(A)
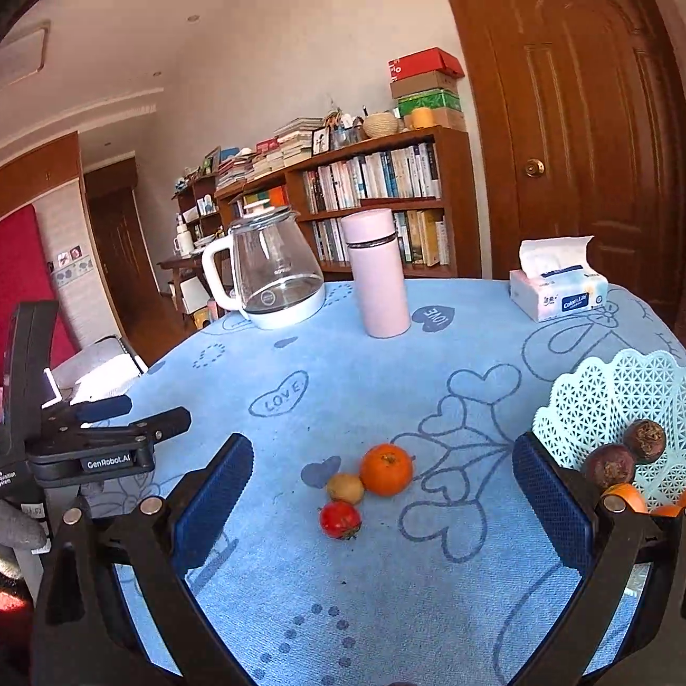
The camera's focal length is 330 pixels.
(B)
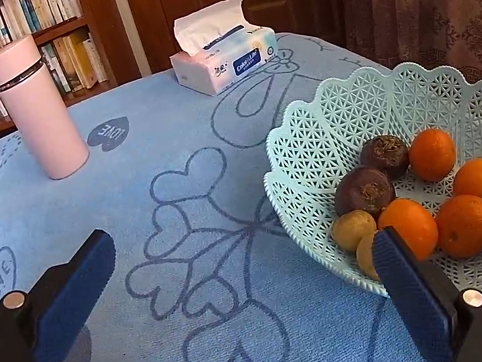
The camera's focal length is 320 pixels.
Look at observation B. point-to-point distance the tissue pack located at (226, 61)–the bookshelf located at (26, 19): 100.9 centimeters
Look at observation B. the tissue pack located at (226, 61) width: 14.7 centimeters
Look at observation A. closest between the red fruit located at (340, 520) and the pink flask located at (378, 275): The red fruit
